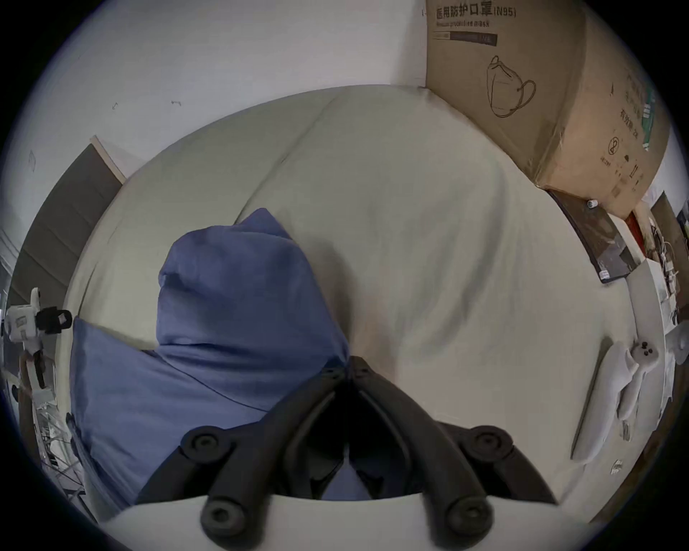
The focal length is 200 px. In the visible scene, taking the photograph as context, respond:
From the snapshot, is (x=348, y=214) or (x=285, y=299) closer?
(x=285, y=299)

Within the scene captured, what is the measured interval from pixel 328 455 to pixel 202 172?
16.76 inches

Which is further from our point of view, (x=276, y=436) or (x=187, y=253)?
(x=187, y=253)

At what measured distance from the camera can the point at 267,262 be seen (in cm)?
15.2

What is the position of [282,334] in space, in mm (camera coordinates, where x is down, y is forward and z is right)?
(41, 135, -43)

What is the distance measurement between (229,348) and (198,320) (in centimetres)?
3.8

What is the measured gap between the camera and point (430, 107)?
1.085ft

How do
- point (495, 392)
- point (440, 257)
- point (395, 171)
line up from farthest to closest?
point (395, 171), point (440, 257), point (495, 392)

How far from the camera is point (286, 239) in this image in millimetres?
157

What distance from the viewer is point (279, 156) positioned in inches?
9.95

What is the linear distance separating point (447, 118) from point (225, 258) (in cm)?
45.4

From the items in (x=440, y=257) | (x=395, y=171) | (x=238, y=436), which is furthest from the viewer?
(x=395, y=171)

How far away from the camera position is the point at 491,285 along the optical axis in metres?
0.134

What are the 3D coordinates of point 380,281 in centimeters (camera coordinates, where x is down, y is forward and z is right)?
(0.4, 14.5, 2.6)

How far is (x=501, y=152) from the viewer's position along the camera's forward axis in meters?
0.232

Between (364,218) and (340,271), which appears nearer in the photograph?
(340,271)

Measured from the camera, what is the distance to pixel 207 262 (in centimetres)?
15.4

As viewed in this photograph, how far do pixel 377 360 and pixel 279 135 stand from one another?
380 mm

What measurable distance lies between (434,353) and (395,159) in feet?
0.709

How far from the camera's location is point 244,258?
0.502ft

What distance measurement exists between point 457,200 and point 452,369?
0.518 ft

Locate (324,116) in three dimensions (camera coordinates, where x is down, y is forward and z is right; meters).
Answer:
(-0.314, 0.321, -0.038)

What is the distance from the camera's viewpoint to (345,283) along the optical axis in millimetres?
147
